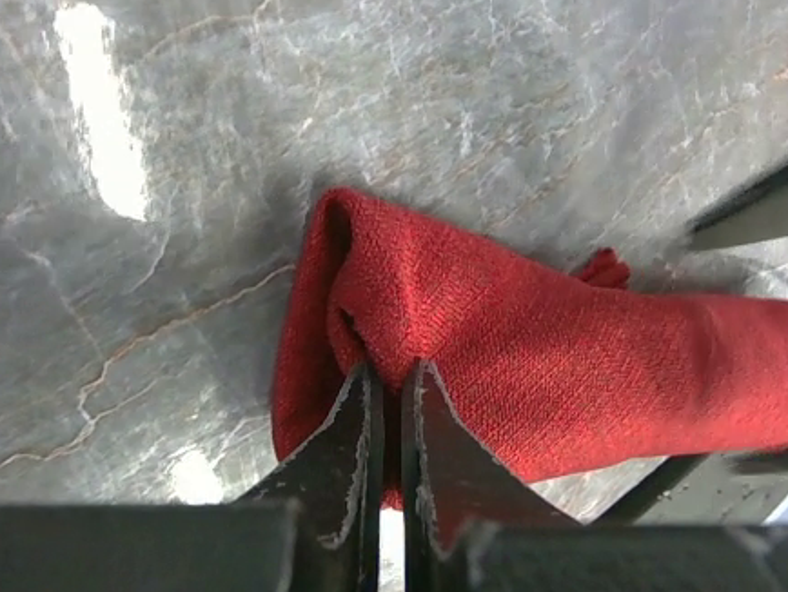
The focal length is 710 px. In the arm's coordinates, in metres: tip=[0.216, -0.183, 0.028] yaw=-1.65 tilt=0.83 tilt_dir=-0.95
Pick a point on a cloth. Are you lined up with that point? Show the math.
Cloth: at (572, 373)
Spot straight below the gripper: (331, 340)
Offset right in the picture ≈ 0.048 m
Offset up in the picture ≈ -0.012 m
Picture right, in the arm's axes = (cos(yaw), sin(yaw)) = (cos(-1.65), sin(-1.65)) = (-0.079, -0.997)
Picture up, in the arm's axes = (-sin(yaw), cos(yaw)) = (0.997, -0.079)
Move = offset right * picture right + offset up * picture up = 0.048 * (-0.079, -0.997) + (-0.012) * (0.997, -0.079) = (-0.016, -0.047) m
Target = tip + move = (0.216, -0.183) + (-0.016, -0.047) = (0.200, -0.230) m
Length of the move = sqrt((-0.016)^2 + (-0.047)^2) = 0.050 m
Lined up (within 0.02 m)? 0.050 >= 0.02, so no
